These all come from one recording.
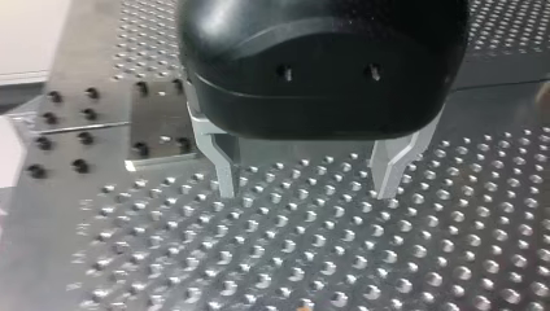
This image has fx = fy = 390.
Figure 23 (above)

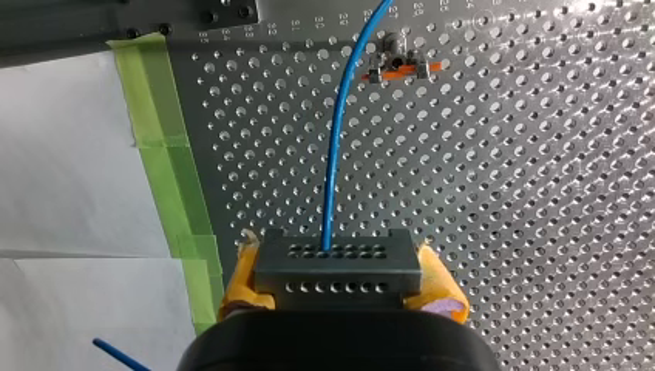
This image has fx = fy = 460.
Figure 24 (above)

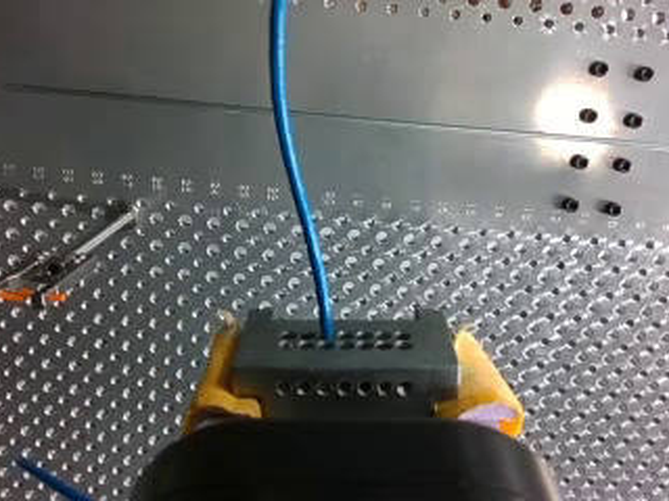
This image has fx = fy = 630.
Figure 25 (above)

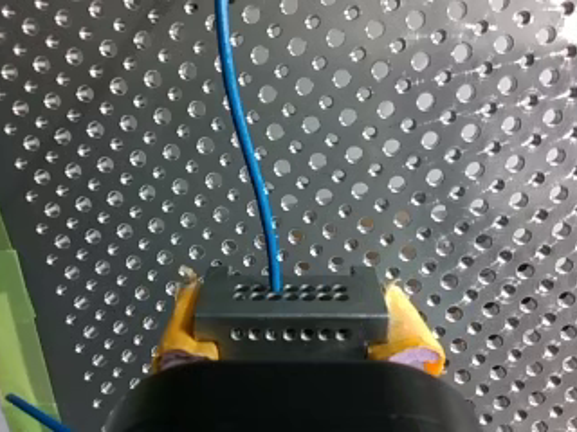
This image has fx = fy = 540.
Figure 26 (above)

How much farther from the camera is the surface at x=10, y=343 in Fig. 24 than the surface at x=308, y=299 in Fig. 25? 11.5 centimetres
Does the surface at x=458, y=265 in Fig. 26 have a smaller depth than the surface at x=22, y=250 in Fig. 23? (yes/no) no
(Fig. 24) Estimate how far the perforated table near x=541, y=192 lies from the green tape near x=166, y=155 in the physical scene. around 34.8 centimetres
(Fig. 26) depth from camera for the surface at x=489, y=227 around 29.7 centimetres
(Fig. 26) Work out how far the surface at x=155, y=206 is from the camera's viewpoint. around 31.4 centimetres
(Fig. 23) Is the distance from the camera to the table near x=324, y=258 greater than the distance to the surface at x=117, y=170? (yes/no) no
